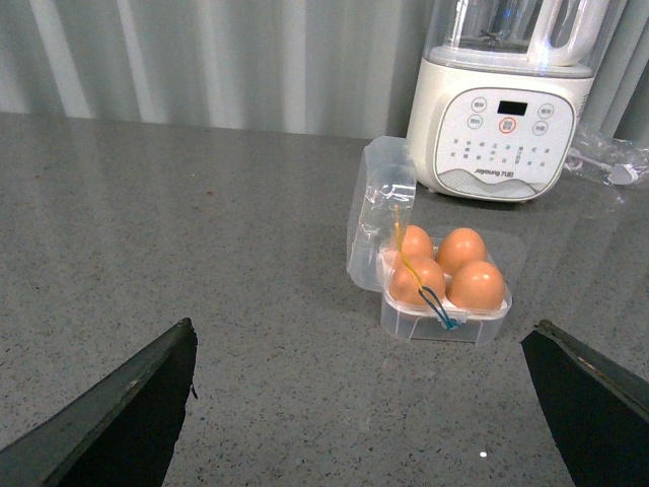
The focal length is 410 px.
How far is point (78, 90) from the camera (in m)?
0.751
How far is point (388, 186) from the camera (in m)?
0.289
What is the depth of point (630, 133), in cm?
71.2
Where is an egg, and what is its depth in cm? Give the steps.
Location: (477, 288)
Opposite edges: (449, 285), (504, 285)
Apparent size = 504 − 449 = 55 px
Actual size ≈ 4.0 cm
Depth = focal length × actual size ÷ apparent size = 410 × 4.0 ÷ 55 = 29.8 cm
